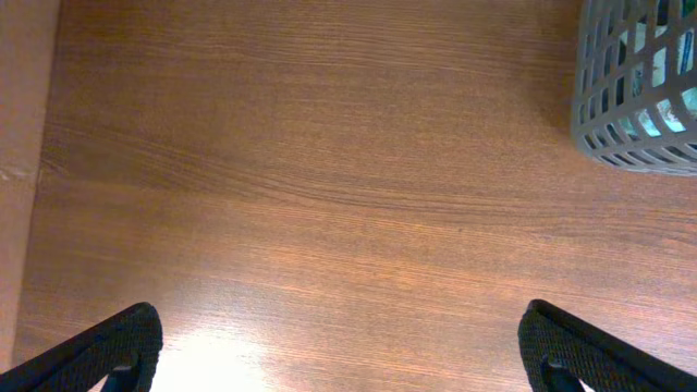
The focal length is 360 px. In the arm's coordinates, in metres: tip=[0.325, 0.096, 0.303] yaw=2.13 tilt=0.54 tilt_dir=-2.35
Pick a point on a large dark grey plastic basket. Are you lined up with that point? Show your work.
Large dark grey plastic basket: at (635, 97)
Going straight down, the gripper lands at: (386, 243)
Offset right in the picture ≈ 0.178 m
Offset up in the picture ≈ 0.114 m
Picture right, in the arm's axes = (cos(yaw), sin(yaw)) = (cos(2.13), sin(2.13)) = (-0.531, 0.848)
Picture up, in the arm's axes = (-sin(yaw), cos(yaw)) = (-0.848, -0.531)
Move = offset right * picture right + offset up * picture up = 0.178 * (-0.531, 0.848) + 0.114 * (-0.848, -0.531) = (-0.191, 0.090) m
New position = tip + move = (0.325, 0.096) + (-0.191, 0.090) = (0.134, 0.186) m
Length of the move = sqrt((-0.191)^2 + 0.090^2) = 0.211 m
Lined up (within 0.02 m)? 0.211 >= 0.02, so no
